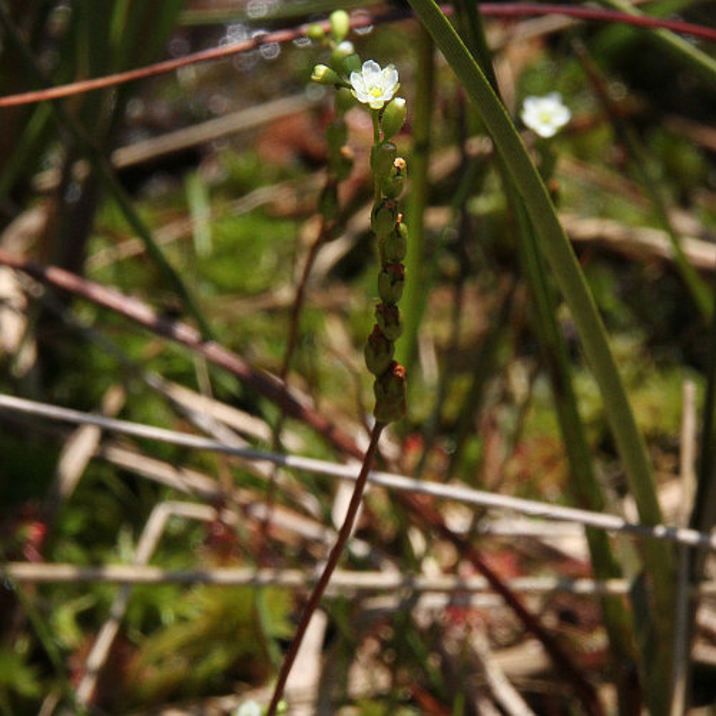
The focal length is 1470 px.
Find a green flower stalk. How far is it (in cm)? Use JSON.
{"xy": [385, 196], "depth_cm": 17.3}
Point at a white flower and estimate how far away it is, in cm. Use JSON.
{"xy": [374, 83], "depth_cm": 18.0}
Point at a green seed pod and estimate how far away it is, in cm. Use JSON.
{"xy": [390, 394], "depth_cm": 17.7}
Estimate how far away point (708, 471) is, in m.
0.242
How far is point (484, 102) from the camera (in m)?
0.187
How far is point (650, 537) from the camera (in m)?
0.234
